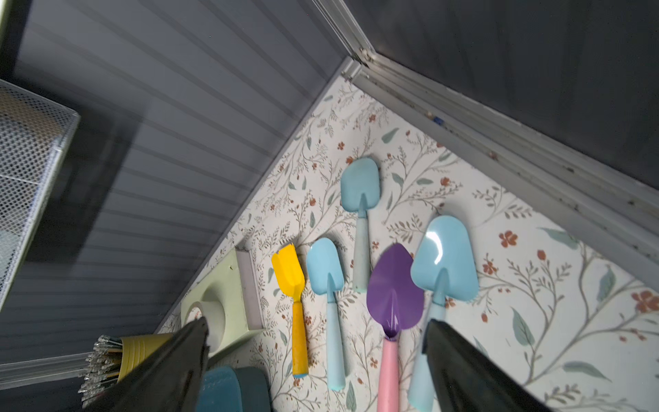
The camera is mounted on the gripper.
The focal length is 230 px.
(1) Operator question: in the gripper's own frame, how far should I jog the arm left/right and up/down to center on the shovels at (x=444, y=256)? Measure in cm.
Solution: 15.4 cm right, 9.7 cm down.
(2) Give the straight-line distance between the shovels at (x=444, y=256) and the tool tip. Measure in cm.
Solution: About 24.7 cm.
